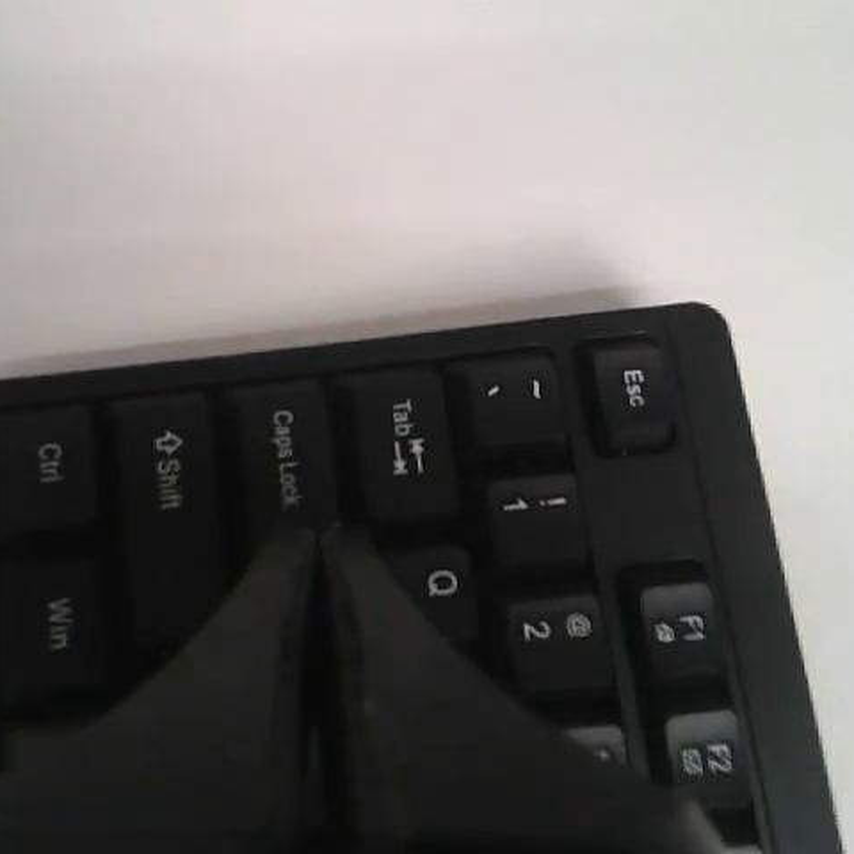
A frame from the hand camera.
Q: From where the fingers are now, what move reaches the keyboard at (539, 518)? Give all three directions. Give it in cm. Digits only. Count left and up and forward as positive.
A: -3.6, +0.6, +2.2
